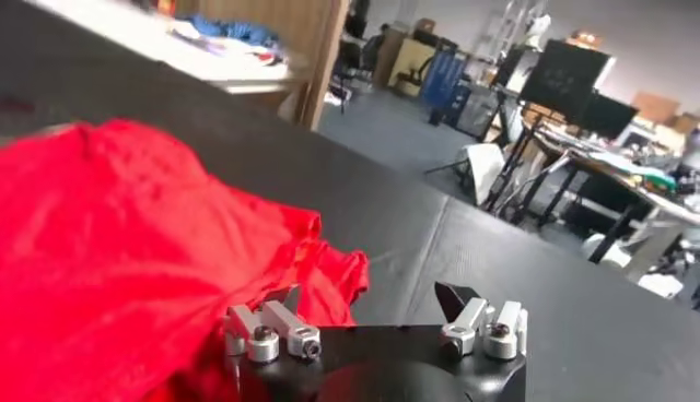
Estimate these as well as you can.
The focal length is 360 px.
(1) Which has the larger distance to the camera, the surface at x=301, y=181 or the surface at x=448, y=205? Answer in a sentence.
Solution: The more distant is the surface at x=448, y=205.
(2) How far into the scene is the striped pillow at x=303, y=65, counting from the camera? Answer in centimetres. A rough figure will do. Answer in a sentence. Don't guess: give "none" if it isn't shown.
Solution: none
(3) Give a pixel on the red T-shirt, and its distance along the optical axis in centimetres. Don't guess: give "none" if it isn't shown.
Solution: x=131, y=251, 21 centimeters
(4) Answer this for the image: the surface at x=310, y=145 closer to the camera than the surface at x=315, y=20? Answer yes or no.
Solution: yes
